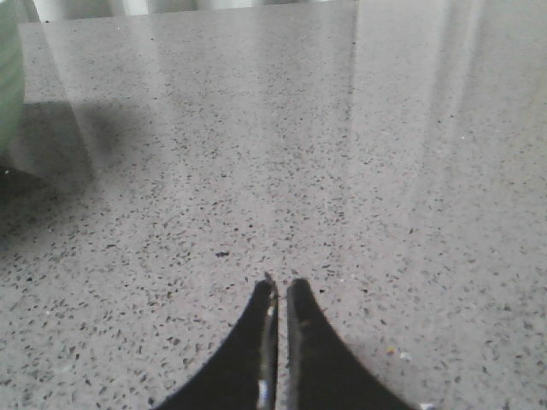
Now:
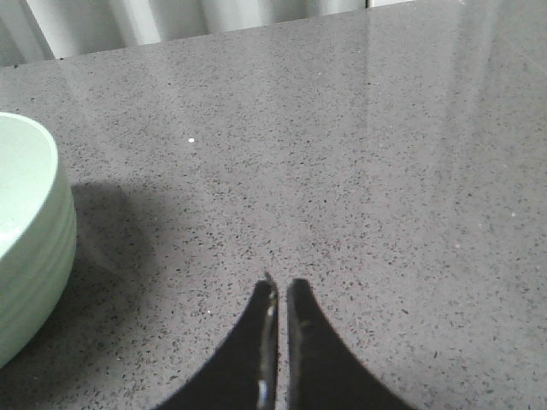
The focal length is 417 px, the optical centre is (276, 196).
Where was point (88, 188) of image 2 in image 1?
[50, 105]
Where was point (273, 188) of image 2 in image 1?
[248, 109]
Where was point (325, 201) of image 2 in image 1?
[300, 118]
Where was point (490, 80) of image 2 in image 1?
[473, 43]
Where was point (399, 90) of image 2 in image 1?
[383, 47]
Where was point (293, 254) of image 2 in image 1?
[262, 155]
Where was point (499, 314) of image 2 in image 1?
[482, 200]
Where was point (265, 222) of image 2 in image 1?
[235, 132]
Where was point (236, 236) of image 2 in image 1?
[202, 141]
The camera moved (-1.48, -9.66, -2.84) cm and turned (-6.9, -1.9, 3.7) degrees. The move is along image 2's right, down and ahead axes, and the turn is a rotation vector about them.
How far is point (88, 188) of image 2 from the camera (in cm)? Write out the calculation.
In image 1: (50, 105)
Lens distortion: small
Corrected for the turn = (50, 105) rotated by (6.9, 1.9, -3.7) degrees = (54, 68)
Disparity in y = 68 - 188 = -120 px
Pixels from centre = 68 - 196 = -128 px
Depth = (focal length * move down - pixels from centre * move ahead) / disparity = (417 * (-9.66) - (-128) * (-2.84)) / (-120) = (-4028.22 - 363.52) / (-120) = -4391.74 / (-120) = 36.6 cm
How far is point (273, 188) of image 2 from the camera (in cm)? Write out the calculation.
In image 1: (248, 109)
Lens distortion: small
Corrected for the turn = (248, 109) rotated by (6.9, 1.9, -3.7) degrees = (254, 57)
Disparity in y = 57 - 188 = -131 px
Pixels from centre = 57 - 196 = -139 px
Depth = (focal length * move down - pixels from centre * move ahead) / disparity = (417 * (-9.66) - (-139) * (-2.84)) / (-131) = (-4028.22 - 394.76) / (-131) = -4422.98 / (-131) = 33.8 cm
